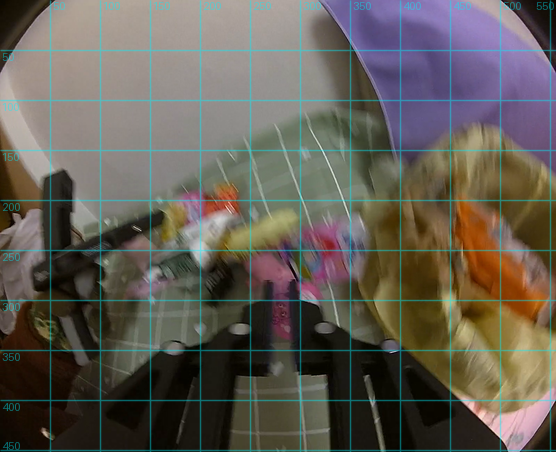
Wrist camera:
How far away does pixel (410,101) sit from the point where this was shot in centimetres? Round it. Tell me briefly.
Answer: The estimated depth of pixel (410,101) from the camera is 18 centimetres.
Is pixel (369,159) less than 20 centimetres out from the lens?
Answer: No.
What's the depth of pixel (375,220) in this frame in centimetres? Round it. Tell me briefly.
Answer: From the lens, pixel (375,220) is about 18 centimetres away.
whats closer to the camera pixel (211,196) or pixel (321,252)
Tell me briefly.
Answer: Depth-wise, of pixel (211,196) and pixel (321,252), the nearer is pixel (321,252).
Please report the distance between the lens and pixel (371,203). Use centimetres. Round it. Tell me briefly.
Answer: Pixel (371,203) is at a depth of 20 centimetres.
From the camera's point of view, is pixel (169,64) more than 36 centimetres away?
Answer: No.
